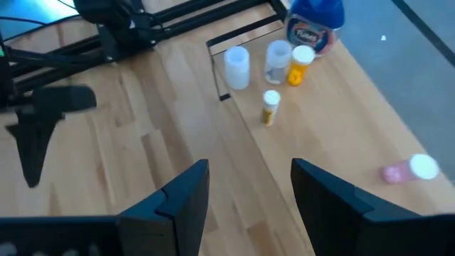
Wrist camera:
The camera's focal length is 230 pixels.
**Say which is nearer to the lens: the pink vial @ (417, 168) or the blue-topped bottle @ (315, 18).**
the pink vial

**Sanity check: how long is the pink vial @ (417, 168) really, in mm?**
About 63 mm, I think.

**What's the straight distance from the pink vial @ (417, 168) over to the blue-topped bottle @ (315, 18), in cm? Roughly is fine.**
About 21 cm apart.

